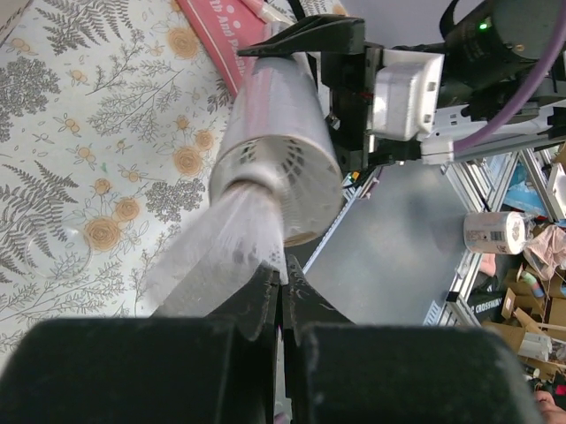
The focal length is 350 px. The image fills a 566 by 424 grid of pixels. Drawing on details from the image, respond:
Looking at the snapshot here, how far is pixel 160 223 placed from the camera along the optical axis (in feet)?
1.482

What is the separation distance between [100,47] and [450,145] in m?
0.428

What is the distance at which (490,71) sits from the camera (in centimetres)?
24.5

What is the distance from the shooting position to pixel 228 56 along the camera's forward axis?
515mm

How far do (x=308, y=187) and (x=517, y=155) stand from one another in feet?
4.205

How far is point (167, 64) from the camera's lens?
0.475 meters

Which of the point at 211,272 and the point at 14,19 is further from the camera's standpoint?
the point at 14,19

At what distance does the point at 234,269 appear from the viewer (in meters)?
0.129

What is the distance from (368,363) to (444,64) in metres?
0.301

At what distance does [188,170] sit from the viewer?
480 mm

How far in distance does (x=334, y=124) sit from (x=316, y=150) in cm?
16.1

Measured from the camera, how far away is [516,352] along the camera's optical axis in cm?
228.8

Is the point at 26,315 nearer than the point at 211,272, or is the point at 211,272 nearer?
the point at 211,272

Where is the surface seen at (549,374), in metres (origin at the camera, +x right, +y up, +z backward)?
(1.665, -0.998, -2.142)

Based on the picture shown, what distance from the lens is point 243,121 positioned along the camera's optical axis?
0.621 feet

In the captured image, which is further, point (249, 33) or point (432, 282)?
point (432, 282)

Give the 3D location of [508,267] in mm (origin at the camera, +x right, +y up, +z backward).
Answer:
(1912, -444, -2917)
